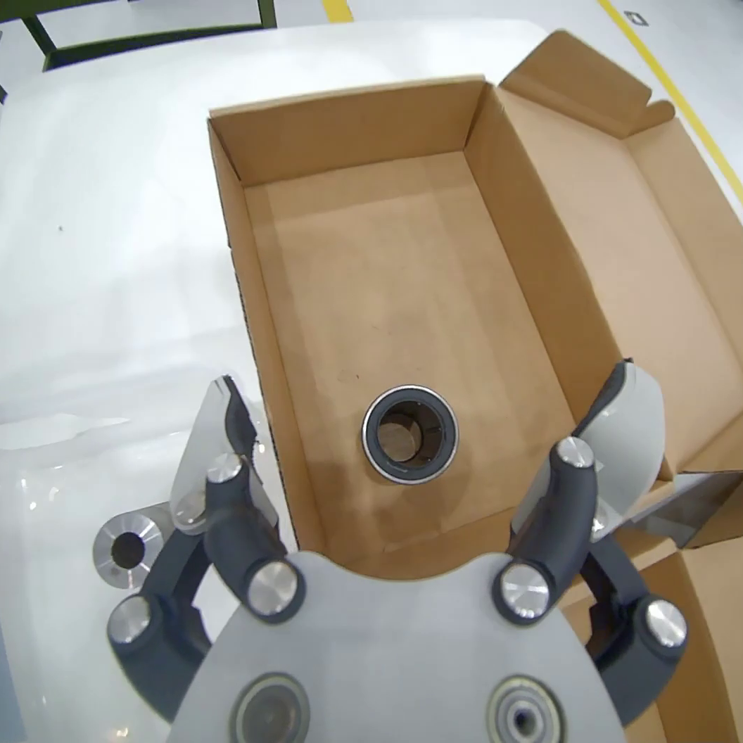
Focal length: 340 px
Query: Which is further into the scene, the black-rimmed bearing at (x=411, y=434) or the metal cylinder at (x=126, y=548)?
A. the metal cylinder B. the black-rimmed bearing
Result: B
Query: Any idea how wide the black-rimmed bearing at (x=411, y=434) is?
A. 5.0 centimetres B. 2.4 centimetres
Result: A
Query: distance from camera to the cardboard box at (x=473, y=240)?
A. 16.3 centimetres B. 28.8 centimetres
Result: B
